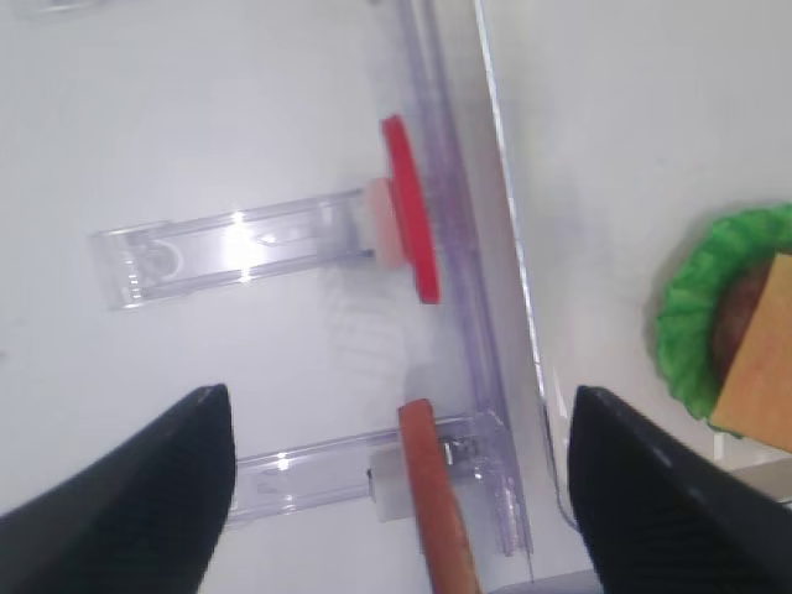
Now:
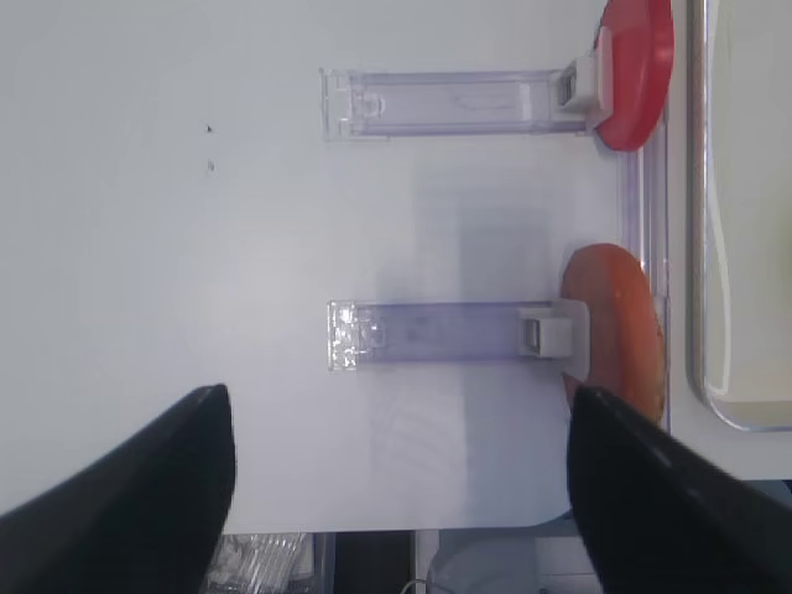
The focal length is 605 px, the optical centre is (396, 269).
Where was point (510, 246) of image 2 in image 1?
[342, 383]
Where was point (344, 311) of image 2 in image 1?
hidden
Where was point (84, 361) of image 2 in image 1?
out of view
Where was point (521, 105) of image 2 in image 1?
[326, 235]
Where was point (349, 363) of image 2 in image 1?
hidden
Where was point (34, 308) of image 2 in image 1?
out of view
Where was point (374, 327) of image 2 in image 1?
hidden
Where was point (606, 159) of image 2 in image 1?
hidden
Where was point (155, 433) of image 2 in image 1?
on the gripper
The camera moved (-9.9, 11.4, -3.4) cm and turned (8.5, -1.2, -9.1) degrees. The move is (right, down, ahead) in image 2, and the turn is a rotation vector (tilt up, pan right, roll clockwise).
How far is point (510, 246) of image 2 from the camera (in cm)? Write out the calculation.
Match in image 1: (342, 383)
Lens distortion: small
With the camera's turn undone = (342, 383) rotated by (-8.5, 1.2, 9.1) degrees = (328, 469)
Parallax in y = 469 - 246 = 223 px
Pixels from centre = 469 - 269 = 200 px
Depth = (focal length * move down - pixels from centre * move ahead) / parallax = (605 * 11.4 - 200 * (-3.4)) / 223 = (6897 - (-680)) / 223 = 7577 / 223 = 34.0 cm
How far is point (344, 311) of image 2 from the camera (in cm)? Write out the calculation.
Match in image 1: hidden, so can't triangulate
Estimated depth ~ 34.1 cm
